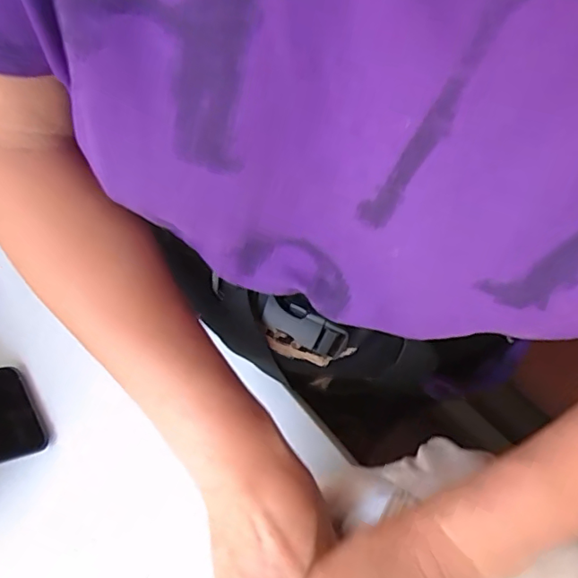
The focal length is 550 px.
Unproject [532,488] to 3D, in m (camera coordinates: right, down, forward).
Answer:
(0.112, 0.093, 0.256)

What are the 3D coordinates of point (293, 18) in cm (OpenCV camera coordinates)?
(0.1, -8.2, 17.4)

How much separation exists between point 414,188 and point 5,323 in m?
0.39

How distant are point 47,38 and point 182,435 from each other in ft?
0.65

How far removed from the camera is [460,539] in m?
0.26

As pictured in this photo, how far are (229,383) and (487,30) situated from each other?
203 millimetres

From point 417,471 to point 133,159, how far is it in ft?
0.80

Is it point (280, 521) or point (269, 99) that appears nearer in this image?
point (269, 99)

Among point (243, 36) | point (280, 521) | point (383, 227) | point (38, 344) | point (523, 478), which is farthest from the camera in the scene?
point (38, 344)

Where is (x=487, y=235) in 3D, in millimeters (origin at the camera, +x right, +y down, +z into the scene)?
(75, -20, 216)

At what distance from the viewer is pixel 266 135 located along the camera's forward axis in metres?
0.21

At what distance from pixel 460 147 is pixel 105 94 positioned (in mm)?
128

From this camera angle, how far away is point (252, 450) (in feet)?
0.95

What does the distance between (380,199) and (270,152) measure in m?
0.05

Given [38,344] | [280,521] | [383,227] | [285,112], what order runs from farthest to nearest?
[38,344] → [280,521] → [383,227] → [285,112]

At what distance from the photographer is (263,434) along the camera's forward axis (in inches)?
11.67

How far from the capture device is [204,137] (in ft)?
0.70

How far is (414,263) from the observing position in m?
0.24

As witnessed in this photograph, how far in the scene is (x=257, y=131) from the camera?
21.2 centimetres

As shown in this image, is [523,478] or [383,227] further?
[523,478]

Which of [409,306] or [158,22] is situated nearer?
[158,22]

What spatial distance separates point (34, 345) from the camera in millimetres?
443

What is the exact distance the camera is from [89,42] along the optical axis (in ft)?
0.62
